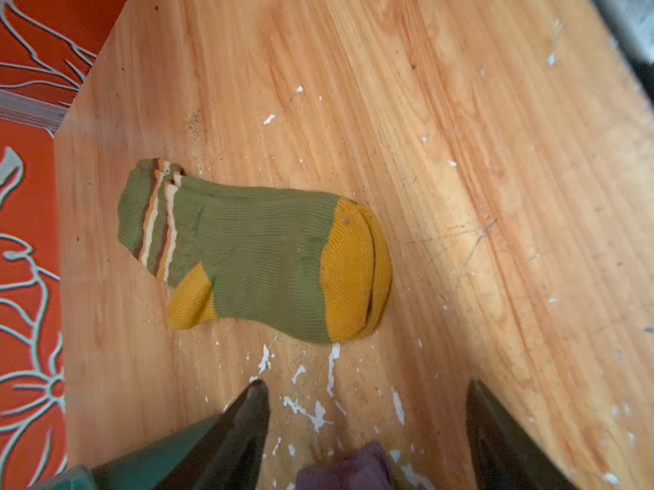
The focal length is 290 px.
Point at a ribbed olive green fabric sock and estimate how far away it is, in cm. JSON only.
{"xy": [269, 256], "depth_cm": 19.8}
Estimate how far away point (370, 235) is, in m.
0.151
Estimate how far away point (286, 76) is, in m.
0.208
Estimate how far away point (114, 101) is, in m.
0.384
